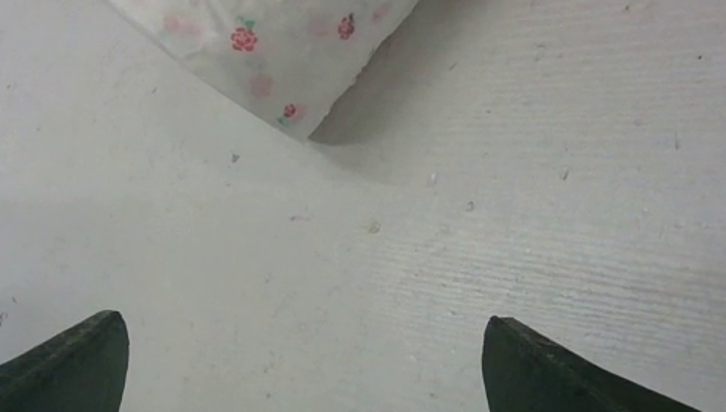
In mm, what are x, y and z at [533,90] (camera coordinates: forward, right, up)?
(272, 67, 46)

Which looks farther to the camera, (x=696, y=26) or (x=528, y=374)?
(x=696, y=26)

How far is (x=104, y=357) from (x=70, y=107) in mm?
343

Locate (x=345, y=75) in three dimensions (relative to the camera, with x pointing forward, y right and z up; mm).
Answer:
(276, -8, 53)

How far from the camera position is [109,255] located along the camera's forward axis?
369 millimetres

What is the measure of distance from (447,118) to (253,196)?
104 millimetres

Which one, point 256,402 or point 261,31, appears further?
point 256,402

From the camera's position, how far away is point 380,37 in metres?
0.279

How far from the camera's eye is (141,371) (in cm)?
33.3

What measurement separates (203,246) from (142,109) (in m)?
0.107

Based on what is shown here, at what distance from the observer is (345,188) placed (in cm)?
30.3

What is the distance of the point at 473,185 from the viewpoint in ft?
0.897

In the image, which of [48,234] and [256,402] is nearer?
[256,402]

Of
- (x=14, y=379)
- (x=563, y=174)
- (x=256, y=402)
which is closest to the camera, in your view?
(x=14, y=379)

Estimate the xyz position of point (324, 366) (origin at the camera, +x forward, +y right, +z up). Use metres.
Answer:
(0.283, -0.017, -0.070)

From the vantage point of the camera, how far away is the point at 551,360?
4.38 inches

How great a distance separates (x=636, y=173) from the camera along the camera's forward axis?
0.802ft

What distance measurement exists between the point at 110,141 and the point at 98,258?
0.073 m

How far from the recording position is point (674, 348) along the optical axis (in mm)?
222

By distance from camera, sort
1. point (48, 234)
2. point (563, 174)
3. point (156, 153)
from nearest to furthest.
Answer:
point (563, 174) < point (156, 153) < point (48, 234)

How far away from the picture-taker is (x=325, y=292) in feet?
0.961

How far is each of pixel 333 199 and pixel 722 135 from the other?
0.507 ft

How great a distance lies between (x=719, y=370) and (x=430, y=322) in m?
0.100
